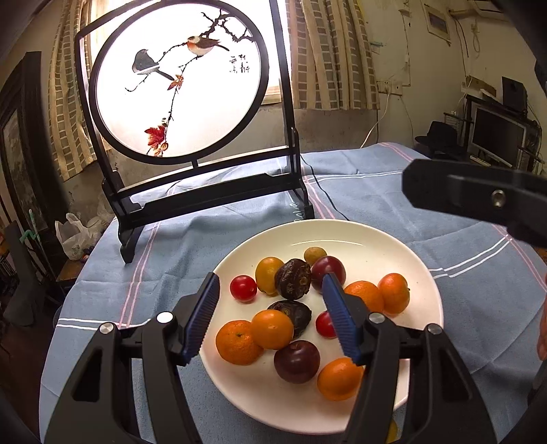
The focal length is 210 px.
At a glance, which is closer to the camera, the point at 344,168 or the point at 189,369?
the point at 189,369

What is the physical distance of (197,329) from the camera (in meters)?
0.080

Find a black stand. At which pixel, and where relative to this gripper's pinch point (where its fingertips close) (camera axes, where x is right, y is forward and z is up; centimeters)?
[178,79], offset (-13.9, 10.9, 25.5)

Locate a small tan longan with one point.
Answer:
[315, 255]

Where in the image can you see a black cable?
(325, 194)

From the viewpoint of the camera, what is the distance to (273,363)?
16.5 cm

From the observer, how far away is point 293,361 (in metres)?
0.137

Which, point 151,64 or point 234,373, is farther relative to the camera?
point 151,64

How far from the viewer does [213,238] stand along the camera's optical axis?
1.101 feet

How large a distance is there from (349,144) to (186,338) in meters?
1.175

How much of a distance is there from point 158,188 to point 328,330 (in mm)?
532

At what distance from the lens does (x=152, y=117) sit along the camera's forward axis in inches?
10.20

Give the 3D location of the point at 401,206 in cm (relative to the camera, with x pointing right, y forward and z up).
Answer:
(24.9, 34.2, 3.5)

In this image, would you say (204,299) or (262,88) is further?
(262,88)

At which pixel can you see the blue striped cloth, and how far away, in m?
[376,191], 0.393 m

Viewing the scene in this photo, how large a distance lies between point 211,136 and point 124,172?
971 millimetres

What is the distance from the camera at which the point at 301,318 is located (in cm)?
17.8

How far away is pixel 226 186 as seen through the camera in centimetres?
36.2

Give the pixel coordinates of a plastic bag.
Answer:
(73, 235)

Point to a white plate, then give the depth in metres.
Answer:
[359,239], 0.262 metres

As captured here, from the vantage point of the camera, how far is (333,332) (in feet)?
0.549

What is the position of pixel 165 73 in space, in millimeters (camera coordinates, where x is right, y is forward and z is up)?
(-159, 227, 228)

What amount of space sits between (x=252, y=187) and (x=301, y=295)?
0.227 metres
